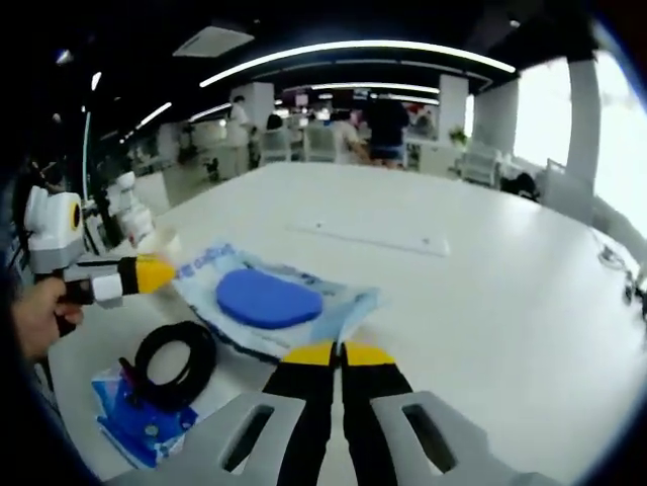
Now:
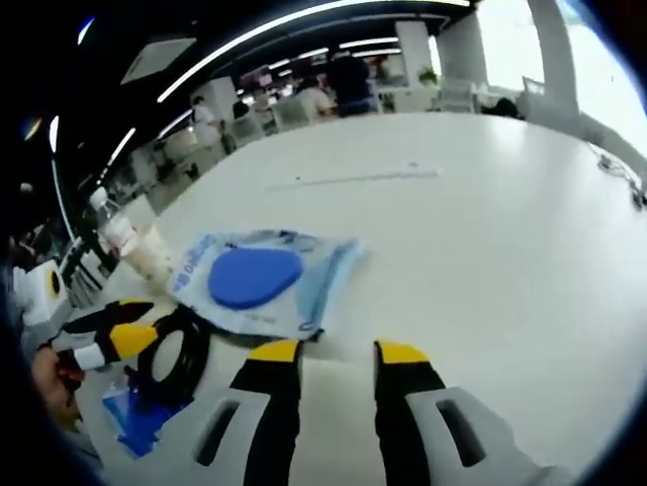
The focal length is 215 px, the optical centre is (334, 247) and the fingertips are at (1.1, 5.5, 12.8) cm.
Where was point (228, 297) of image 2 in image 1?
[239, 309]
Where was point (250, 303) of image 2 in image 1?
[262, 323]
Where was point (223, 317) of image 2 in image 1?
[228, 326]
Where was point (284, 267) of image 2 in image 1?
[304, 303]
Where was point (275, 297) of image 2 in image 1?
[291, 326]
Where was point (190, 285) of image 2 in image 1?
[195, 281]
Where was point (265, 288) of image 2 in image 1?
[281, 314]
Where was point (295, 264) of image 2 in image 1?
[316, 303]
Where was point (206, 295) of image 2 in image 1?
[212, 299]
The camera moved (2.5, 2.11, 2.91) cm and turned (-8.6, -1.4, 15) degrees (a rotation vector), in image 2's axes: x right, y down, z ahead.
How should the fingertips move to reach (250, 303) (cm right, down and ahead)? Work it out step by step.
In image 1: (262, 323)
Lens distortion: small
Corrected for the turn = (262, 323) rotated by (8.6, 1.4, -15) degrees = (288, 303)
Shift in x = 288 - 250 = 38 px
Pixels from centre = 288 - 334 = -46 px
Depth = (focal length · move right - pixels from centre · move ahead) / shift = (215 · 2.5 - (-46) · 2.91) / 38 = (537.5 - (-133.86)) / 38 = 671.36 / 38 = 17.7 cm
Right of the camera ≈ -7.5 cm
Down from the camera ≈ 5.0 cm
From the fingertips = (right, down, depth) - fingertips = (-7.5, 5.0, 17.7) - (1.1, 5.5, 12.8) = (-8.6, -0.5, 4.9) cm
Is that point where the fingertips would close? no
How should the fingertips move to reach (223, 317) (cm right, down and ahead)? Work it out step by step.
In image 1: (228, 326)
Lens distortion: too large to triangulate
Depth ≈ 16.2 cm
Right of the camera ≈ -9.6 cm
Down from the camera ≈ 6.1 cm
From the fingertips = (right, down, depth) - fingertips = (-9.6, 6.1, 16.2) - (1.1, 5.5, 12.8) = (-10.7, 0.6, 3.4) cm
Is that point where the fingertips would close? no
